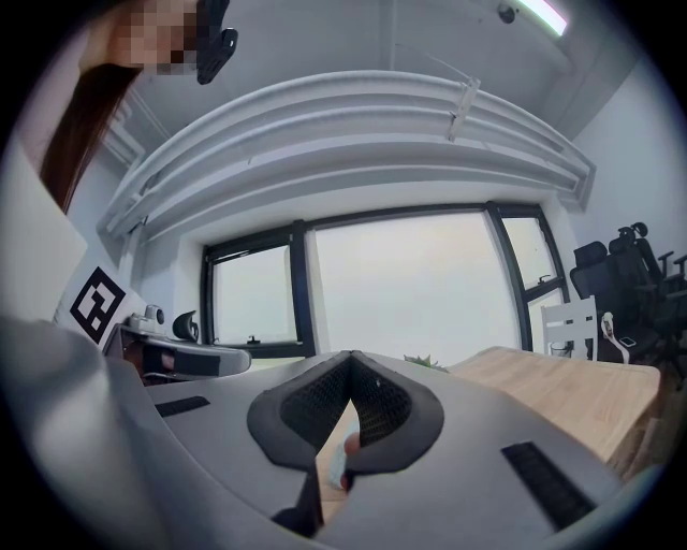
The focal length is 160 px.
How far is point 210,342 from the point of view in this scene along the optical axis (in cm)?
100.8

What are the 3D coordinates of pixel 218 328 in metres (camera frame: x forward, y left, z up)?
(1.084, 1.094, -0.444)

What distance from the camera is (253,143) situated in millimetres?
650

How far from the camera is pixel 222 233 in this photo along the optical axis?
1.069 meters

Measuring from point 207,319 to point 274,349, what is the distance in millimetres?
666

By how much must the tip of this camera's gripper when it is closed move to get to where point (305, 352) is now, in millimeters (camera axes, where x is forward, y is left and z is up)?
(840, 281, -444)

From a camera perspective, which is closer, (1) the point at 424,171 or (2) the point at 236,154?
(2) the point at 236,154

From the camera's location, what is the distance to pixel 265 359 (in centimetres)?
98.6

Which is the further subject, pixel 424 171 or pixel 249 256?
pixel 249 256

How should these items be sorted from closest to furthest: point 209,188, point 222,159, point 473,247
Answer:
point 222,159
point 209,188
point 473,247

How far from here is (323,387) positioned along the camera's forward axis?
7.5cm

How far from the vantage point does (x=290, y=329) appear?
106.0 centimetres

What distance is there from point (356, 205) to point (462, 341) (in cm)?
125.2

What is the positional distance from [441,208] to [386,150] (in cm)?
63.8

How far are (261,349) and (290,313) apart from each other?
1.104 ft

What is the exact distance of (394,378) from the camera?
73 mm

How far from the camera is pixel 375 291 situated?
44.05 inches

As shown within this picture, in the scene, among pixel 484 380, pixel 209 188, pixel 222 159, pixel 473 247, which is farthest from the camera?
pixel 473 247

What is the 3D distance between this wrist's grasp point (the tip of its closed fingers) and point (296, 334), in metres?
0.993

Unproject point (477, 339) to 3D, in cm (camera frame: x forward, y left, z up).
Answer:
(100.2, -96.0, -50.0)

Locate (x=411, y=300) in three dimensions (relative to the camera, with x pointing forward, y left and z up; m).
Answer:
(1.095, -0.427, -0.182)

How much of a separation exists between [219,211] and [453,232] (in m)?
1.807

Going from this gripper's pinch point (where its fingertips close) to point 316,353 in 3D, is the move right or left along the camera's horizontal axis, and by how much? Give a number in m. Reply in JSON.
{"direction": "left", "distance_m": 0.210}

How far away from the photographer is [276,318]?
3.546 ft

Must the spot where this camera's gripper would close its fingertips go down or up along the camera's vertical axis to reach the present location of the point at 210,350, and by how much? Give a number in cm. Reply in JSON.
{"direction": "down", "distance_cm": 2.0}

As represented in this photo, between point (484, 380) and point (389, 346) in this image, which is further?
point (389, 346)

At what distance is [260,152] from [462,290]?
1.612m
